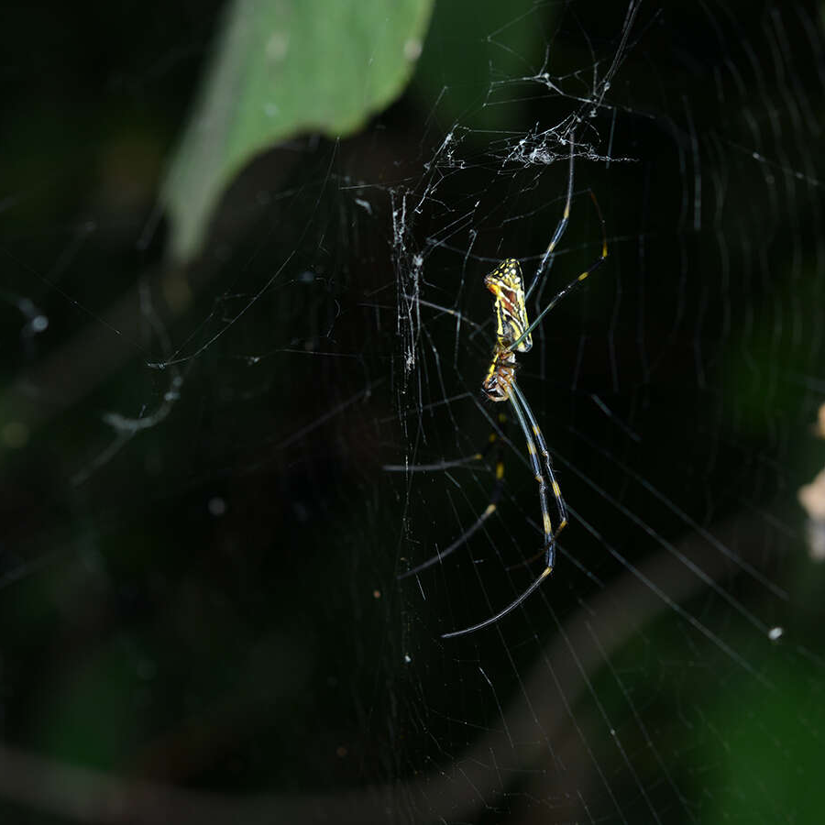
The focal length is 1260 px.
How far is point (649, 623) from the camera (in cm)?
24.1
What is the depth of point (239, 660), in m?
0.28
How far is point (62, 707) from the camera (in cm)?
27.8
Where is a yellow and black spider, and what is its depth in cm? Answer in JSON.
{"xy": [514, 395], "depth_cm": 19.4}
